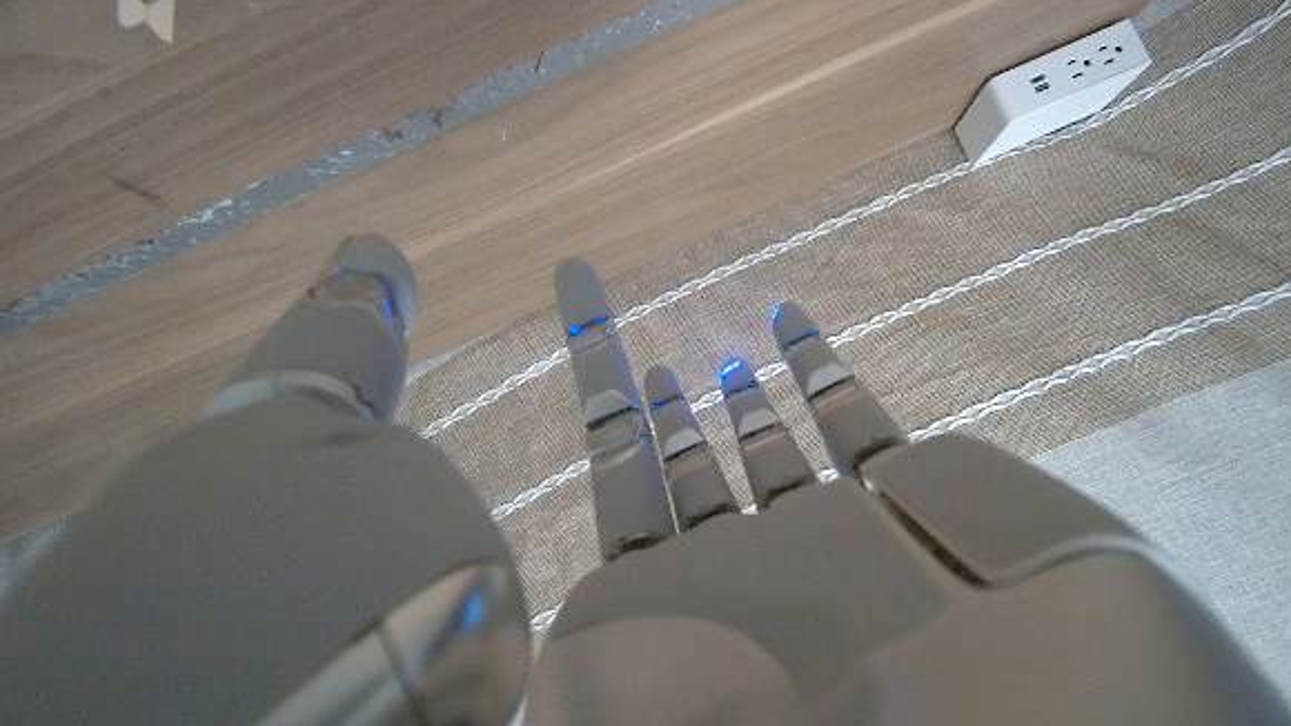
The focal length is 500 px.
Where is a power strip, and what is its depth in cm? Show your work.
Pixel: (1056, 90)
Edges: (1037, 59), (1066, 125)
Size in pixels = √((1066 − 1037)² + (125 − 59)²) = 72 px
Physical size ≈ 6.4 cm
Distance from the camera = focal length × physical size / size in pixels = 500 × 6.4 / 72 = 44.4 cm
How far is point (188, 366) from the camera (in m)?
0.362
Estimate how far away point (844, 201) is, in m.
0.491
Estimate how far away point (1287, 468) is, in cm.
40.7
